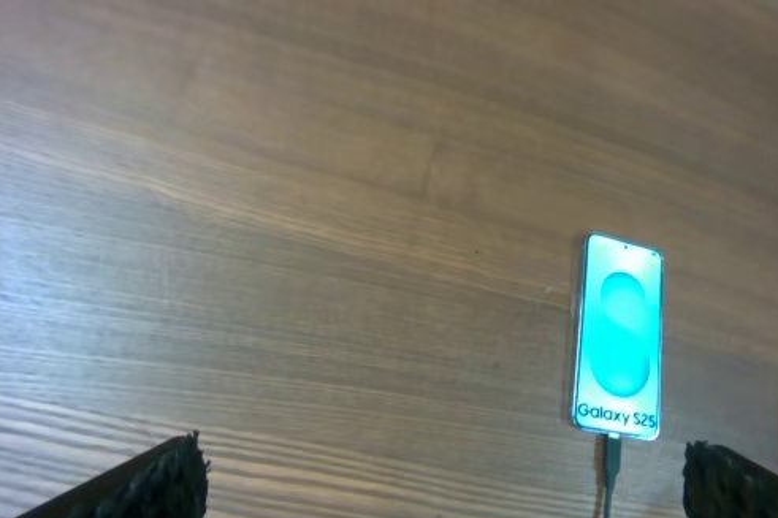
**Question:** Is the phone less than 600mm away from the gripper tips or not?
Options: No | Yes
**Answer:** Yes

